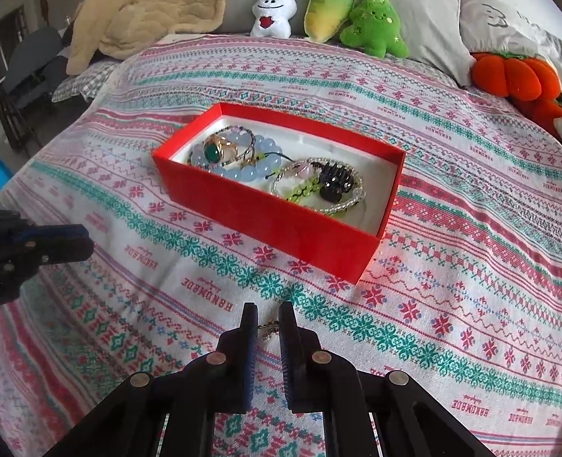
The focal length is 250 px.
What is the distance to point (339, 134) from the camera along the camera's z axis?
18.7 centimetres

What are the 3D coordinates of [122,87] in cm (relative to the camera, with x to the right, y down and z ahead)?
(-36.3, -34.2, 43.4)

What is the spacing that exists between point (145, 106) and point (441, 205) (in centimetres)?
42.6

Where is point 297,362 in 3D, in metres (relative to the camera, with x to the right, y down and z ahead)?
(0.006, 0.044, 0.074)

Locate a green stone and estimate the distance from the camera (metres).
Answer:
(213, 151), 0.183 metres

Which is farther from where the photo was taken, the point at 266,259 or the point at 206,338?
the point at 266,259

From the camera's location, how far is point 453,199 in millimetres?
197

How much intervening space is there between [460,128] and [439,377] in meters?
0.32

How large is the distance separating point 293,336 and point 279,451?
80mm

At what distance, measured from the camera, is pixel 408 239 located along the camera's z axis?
0.601ft

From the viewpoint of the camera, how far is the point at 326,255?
15.6 centimetres

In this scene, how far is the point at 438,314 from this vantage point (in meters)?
0.14

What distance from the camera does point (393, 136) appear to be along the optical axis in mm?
264

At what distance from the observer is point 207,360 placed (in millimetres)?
72

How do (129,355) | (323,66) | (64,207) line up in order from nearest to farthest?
(129,355) → (64,207) → (323,66)

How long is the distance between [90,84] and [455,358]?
111.2 cm

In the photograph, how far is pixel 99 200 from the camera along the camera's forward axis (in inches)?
7.87

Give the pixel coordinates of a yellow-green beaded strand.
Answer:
(302,193)

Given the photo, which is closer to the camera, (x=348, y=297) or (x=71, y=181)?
(x=348, y=297)
